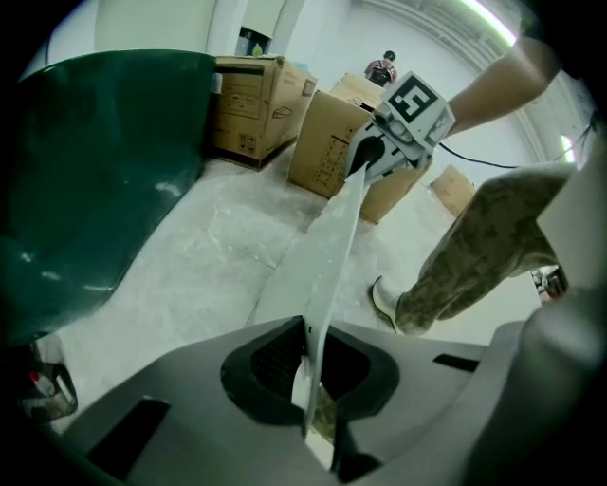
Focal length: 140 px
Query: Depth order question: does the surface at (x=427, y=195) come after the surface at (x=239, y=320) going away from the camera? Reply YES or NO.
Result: YES
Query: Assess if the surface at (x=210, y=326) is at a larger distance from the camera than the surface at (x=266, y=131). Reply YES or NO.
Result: NO
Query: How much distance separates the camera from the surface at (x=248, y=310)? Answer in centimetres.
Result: 39.0 centimetres
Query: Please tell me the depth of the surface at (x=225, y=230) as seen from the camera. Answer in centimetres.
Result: 49.9 centimetres
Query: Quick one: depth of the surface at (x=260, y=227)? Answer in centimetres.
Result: 55.4 centimetres
